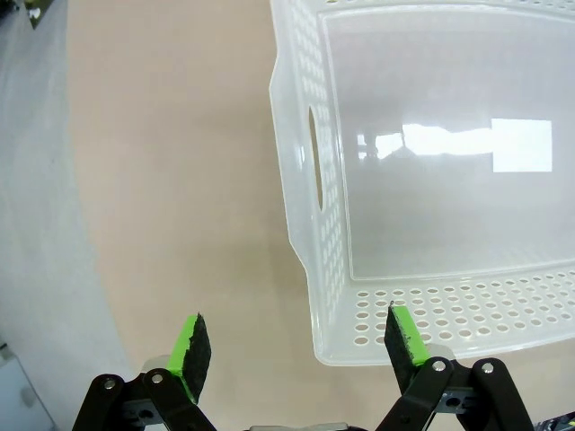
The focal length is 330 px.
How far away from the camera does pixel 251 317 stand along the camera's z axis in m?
0.256

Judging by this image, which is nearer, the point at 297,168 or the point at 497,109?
the point at 297,168

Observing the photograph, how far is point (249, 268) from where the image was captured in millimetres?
244

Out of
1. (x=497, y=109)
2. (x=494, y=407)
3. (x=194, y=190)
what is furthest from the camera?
(x=194, y=190)

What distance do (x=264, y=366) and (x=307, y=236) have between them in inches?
6.87

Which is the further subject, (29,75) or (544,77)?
(29,75)

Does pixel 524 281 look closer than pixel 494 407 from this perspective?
No

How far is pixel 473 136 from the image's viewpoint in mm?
182

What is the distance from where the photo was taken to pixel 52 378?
79.17 inches

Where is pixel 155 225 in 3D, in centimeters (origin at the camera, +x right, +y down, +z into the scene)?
(-10.8, 0.5, 25.4)

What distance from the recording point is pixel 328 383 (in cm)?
25.9

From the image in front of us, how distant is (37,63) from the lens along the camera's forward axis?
123.7 cm

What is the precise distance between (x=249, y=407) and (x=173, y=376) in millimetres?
223

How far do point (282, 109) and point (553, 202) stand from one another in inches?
7.87

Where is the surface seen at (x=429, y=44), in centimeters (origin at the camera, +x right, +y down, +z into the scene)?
(9.0, -11.2, 17.2)

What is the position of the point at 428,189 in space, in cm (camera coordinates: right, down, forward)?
(9.2, -2.0, 19.9)

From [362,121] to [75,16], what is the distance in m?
0.286

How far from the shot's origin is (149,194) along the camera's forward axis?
24.8cm

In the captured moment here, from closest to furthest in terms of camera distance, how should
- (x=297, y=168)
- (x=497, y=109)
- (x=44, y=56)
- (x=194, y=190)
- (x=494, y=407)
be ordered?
1. (x=494, y=407)
2. (x=297, y=168)
3. (x=497, y=109)
4. (x=194, y=190)
5. (x=44, y=56)

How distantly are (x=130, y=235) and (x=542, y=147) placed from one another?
331 mm

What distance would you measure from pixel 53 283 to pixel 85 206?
72.63 inches

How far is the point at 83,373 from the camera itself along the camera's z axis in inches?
71.12

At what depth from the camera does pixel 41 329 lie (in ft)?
5.917
